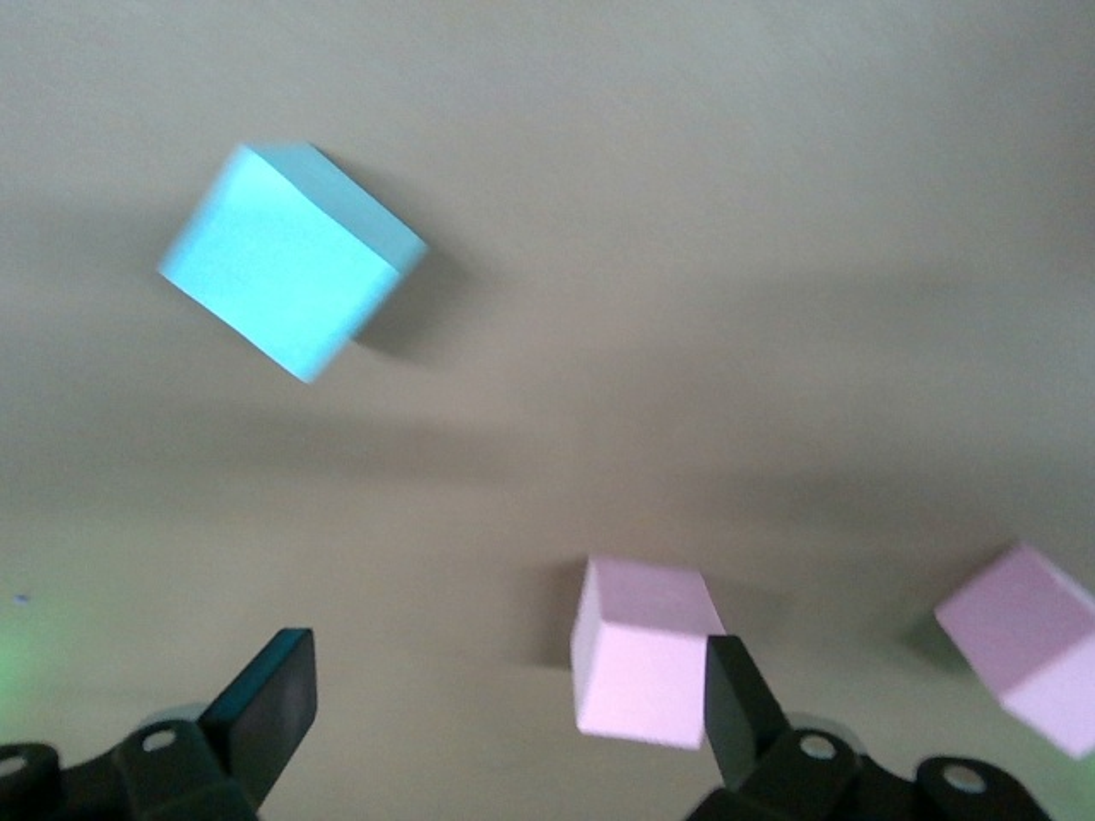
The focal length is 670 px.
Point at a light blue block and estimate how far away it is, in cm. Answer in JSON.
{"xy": [293, 257], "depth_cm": 23.0}
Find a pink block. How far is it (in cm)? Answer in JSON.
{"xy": [642, 673], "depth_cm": 29.6}
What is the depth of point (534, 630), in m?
0.37
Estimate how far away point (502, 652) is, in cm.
37.7
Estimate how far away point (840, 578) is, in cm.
35.3
